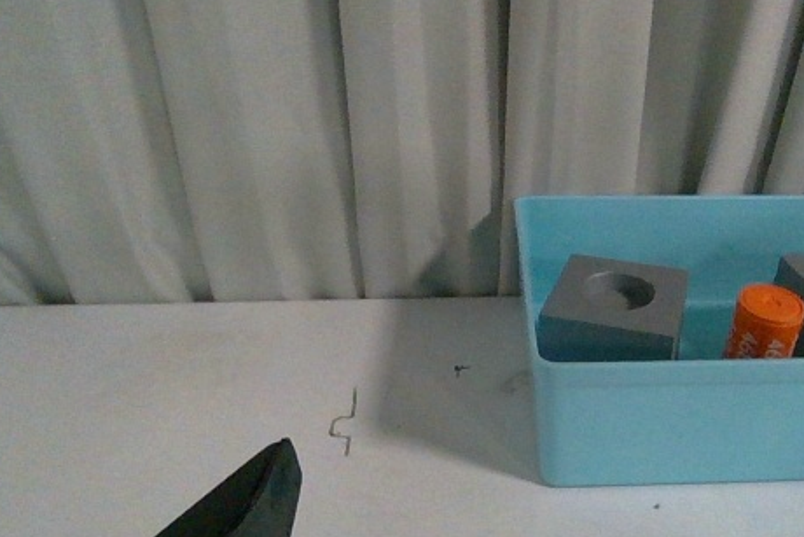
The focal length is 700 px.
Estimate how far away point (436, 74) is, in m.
0.52
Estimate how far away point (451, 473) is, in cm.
45.1
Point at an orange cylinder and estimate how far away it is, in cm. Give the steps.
Location: (771, 310)
Edges: (735, 317), (799, 333)
Apparent size = √((799 − 735)² + (333 − 317)²) = 66 px
Actual size ≈ 4.1 cm
Depth = focal length × actual size / apparent size = 700 × 4.1 / 66 = 43.5 cm
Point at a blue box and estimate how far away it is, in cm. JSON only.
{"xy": [701, 415], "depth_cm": 40.4}
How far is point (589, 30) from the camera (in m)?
0.50
